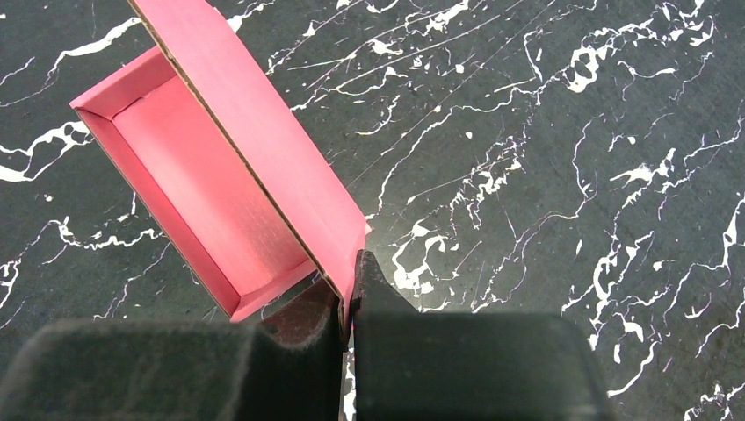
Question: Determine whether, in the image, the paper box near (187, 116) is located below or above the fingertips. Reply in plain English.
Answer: In the image, the paper box near (187, 116) is above the fingertips.

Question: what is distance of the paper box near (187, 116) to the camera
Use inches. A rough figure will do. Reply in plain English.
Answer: The estimated depth of the paper box from the camera is 7in.

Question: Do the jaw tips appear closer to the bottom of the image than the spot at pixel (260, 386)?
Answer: No.

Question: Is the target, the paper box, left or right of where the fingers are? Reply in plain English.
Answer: To bring the tool in line with the paper box, nudge it left.

